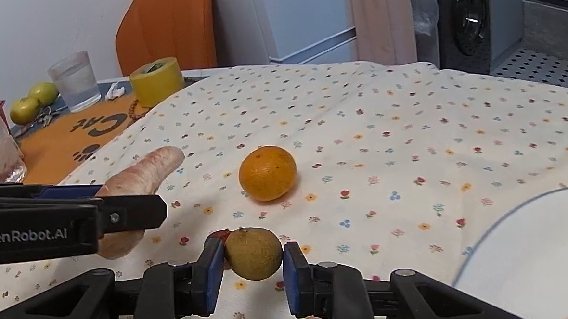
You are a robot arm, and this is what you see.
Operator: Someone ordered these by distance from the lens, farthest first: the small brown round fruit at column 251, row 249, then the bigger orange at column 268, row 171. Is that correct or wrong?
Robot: wrong
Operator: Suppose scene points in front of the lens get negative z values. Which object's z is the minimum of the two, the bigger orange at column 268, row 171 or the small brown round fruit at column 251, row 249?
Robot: the bigger orange
